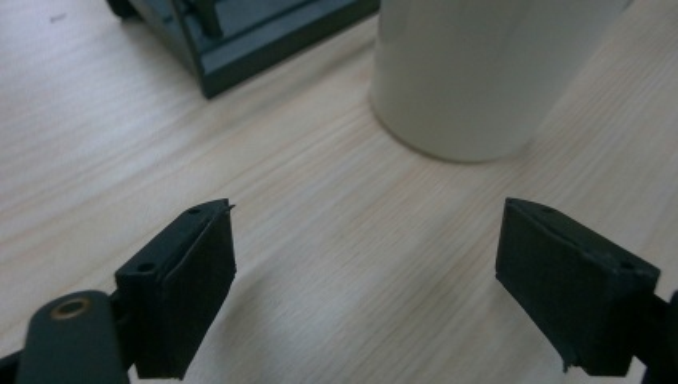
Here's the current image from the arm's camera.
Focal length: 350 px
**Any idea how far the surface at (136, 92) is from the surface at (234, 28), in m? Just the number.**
0.055

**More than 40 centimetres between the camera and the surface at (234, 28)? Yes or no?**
no

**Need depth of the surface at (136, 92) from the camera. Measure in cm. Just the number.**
16.3

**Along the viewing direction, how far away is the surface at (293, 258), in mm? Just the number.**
121

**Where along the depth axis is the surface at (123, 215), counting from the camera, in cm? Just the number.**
12.7

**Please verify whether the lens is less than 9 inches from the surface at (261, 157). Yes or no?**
yes

